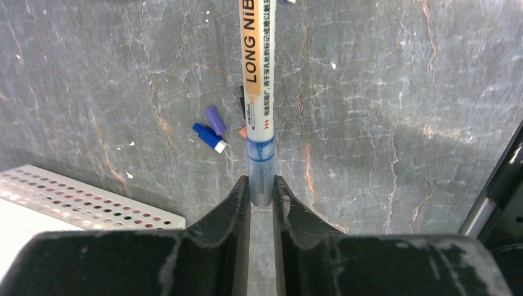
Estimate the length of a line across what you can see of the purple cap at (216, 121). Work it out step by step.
Actual span ≈ 3.0 cm
Opposite edges: (209, 107), (222, 133)
Span in the image = √((222 - 209)² + (133 - 107)²) = 29 px
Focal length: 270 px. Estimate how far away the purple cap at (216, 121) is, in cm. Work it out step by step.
Distance = focal length · actual span / span in the image = 270 · 3.0 / 29 = 27.9 cm
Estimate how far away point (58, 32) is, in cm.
31.0
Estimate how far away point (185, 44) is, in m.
0.27
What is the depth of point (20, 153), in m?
0.40
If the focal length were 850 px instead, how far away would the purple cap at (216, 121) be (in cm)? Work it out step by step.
Distance = focal length · actual span / span in the image = 850 · 3.0 / 29 = 87.9 cm
